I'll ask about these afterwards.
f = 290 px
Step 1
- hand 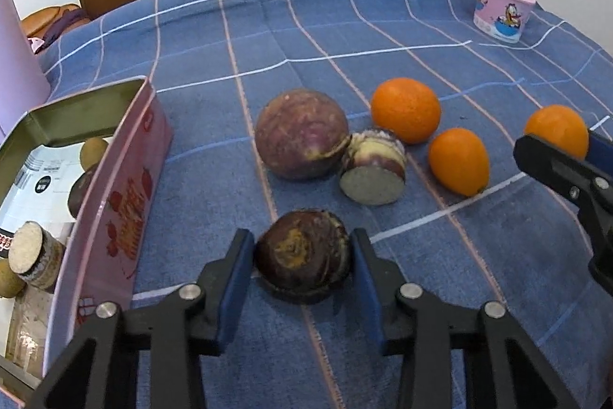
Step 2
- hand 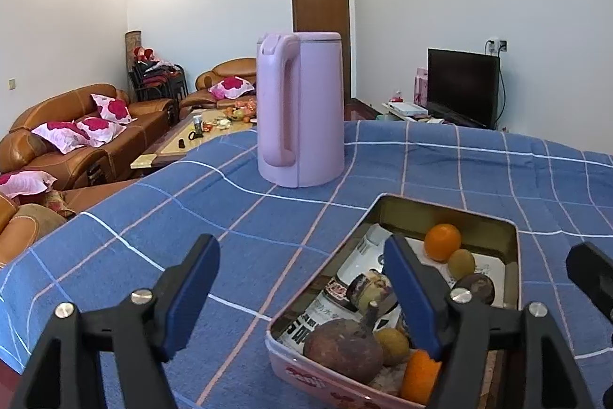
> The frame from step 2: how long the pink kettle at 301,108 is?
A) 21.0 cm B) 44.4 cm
A) 21.0 cm
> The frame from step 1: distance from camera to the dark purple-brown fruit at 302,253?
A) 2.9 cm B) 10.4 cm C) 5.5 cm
B) 10.4 cm
